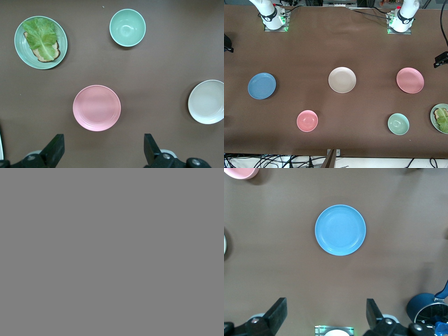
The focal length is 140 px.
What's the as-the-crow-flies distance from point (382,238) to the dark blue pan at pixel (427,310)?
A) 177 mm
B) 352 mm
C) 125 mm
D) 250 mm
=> B)
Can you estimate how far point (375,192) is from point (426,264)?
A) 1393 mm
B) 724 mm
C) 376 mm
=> C)
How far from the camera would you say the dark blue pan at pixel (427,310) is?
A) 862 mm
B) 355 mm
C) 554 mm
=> C)
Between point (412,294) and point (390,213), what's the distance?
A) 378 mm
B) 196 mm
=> A)
